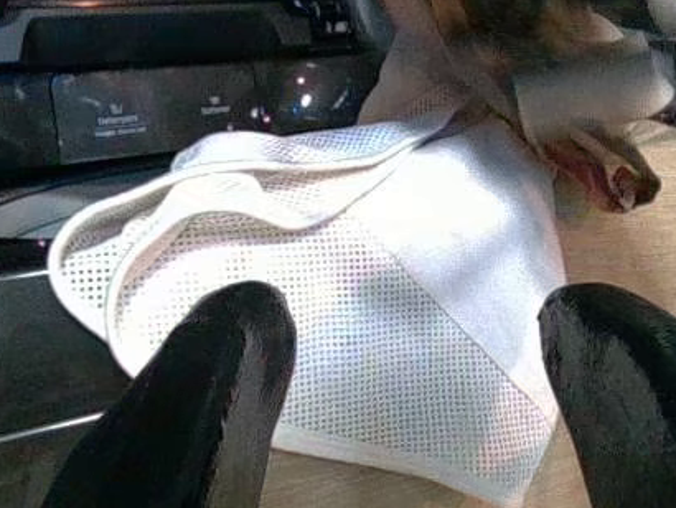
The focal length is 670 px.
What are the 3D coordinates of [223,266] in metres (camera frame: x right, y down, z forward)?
(-0.036, 0.004, 0.211)

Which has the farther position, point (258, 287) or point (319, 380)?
point (319, 380)

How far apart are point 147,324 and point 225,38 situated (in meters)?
0.462

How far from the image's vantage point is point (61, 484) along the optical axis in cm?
6.6

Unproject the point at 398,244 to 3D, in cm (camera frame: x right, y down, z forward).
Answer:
(2.1, -0.3, 23.8)

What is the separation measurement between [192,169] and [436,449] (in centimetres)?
13.5

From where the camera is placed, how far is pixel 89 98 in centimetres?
57.4

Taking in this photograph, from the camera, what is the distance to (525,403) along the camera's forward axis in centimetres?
27.0

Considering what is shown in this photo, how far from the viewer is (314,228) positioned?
0.225m

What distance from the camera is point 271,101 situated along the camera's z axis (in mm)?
649

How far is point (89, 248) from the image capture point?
19.7 centimetres

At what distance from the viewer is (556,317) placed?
10.1 cm

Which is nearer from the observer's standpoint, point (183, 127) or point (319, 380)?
point (319, 380)

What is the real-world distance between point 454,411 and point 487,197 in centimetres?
8.2

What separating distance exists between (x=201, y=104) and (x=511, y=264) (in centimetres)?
43.1

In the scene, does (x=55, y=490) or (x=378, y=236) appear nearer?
(x=55, y=490)

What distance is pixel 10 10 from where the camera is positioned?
521mm

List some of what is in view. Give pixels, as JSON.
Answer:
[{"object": "mesh garment", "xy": [361, 294]}]
